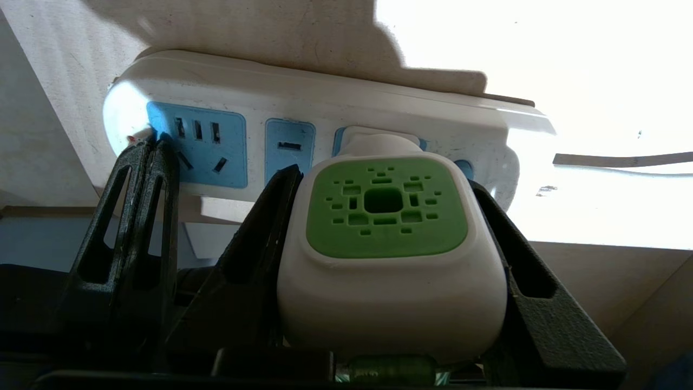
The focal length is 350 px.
> In this picture, how far from the camera is the spot at (x=421, y=336)?
6.8 centimeters
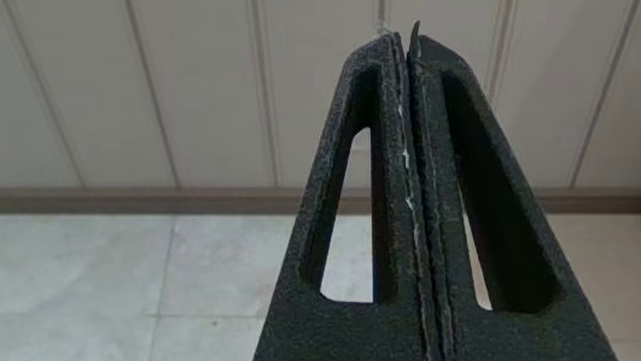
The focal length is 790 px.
> In this picture, how far from the camera is the spot at (x=147, y=129)?
91.5 centimeters
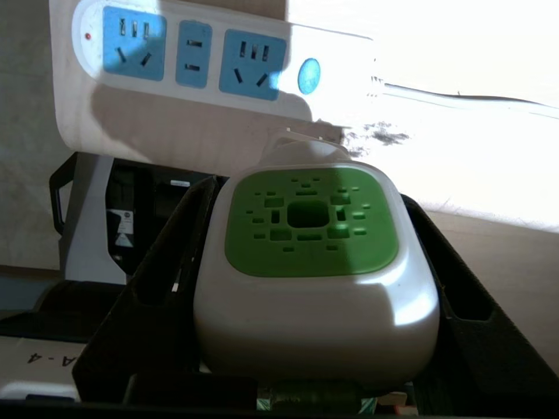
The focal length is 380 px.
> In this picture, how far from the camera is the spot at (x=11, y=267)?
131.6 centimeters
